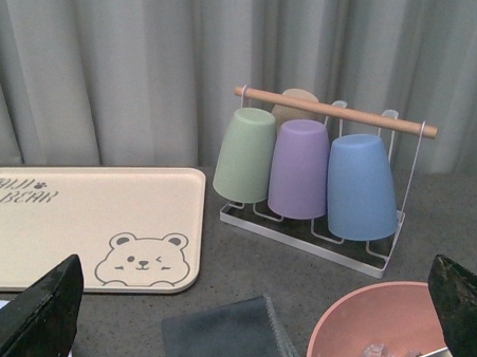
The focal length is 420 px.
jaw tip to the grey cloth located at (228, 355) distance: 13 in
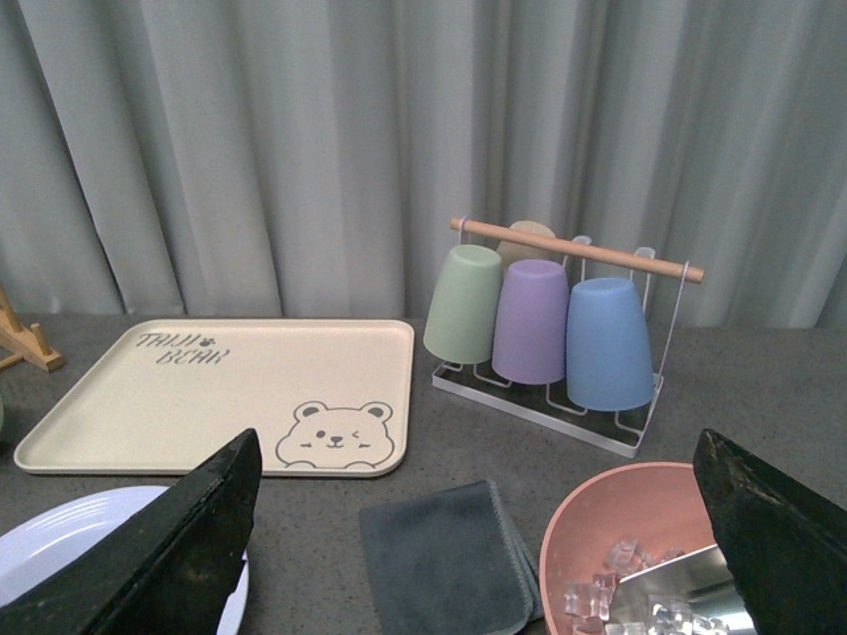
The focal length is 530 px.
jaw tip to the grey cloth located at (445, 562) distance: 13 in
